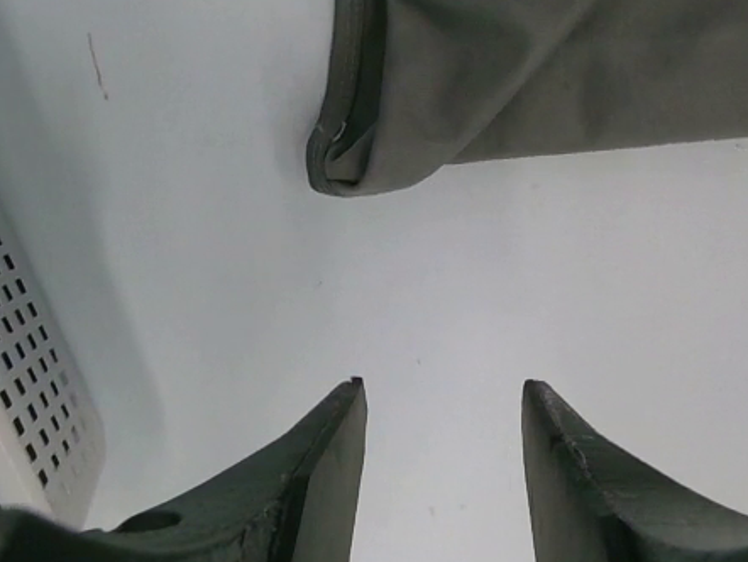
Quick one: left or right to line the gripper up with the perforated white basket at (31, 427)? Left.
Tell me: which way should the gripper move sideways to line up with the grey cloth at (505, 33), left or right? Right.
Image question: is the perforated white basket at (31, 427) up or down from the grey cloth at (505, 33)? Down.
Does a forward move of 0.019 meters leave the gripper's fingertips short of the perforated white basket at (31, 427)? Yes.
